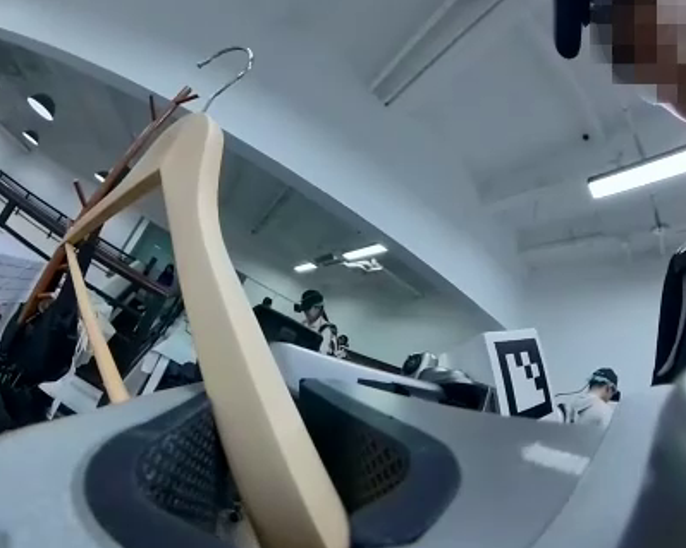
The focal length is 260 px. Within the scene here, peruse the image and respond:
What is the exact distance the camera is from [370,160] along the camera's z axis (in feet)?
7.16

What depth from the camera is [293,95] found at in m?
1.87

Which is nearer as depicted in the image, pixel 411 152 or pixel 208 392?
pixel 208 392

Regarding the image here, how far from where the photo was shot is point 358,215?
2035 millimetres

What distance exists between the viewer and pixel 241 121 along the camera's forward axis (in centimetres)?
160.7

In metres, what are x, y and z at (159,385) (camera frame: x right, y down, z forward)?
(-1.009, 0.680, 1.180)

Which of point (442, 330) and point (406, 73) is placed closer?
point (406, 73)

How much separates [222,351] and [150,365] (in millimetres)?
1537

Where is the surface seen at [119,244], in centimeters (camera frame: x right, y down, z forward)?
(-472.2, -59.3, 417.5)

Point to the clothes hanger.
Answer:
(226, 318)

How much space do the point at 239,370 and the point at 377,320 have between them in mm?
5701

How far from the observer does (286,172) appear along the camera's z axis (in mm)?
1795

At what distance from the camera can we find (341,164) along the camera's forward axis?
2015 millimetres

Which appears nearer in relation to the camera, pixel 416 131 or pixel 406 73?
pixel 406 73

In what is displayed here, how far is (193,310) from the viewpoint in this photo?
0.09 meters

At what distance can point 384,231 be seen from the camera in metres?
2.14

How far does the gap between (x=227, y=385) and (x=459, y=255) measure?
112.15 inches

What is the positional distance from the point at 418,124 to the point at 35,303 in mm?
3190
